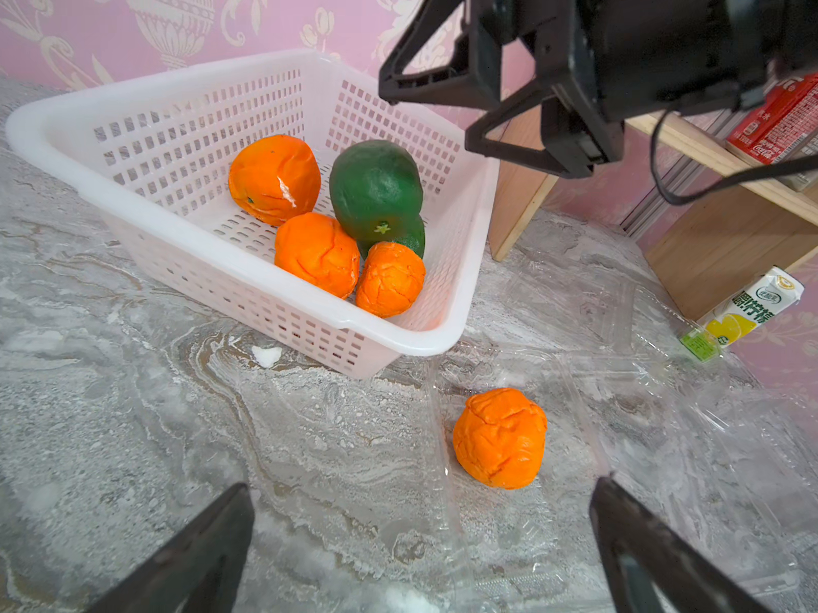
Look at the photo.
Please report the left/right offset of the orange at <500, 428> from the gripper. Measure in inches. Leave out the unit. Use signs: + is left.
-2.0
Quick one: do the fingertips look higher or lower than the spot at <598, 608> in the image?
higher
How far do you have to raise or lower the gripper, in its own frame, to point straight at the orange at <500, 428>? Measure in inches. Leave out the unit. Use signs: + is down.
+3.5
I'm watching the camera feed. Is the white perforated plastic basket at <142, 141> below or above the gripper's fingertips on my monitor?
above
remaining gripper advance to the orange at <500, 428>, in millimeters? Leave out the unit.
108
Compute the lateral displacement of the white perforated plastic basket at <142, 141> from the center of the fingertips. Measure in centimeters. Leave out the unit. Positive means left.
+19.7
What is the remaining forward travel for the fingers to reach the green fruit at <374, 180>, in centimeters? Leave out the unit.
19.5
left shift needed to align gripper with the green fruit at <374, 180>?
yes
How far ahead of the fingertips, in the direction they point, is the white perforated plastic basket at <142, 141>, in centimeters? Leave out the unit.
20.0
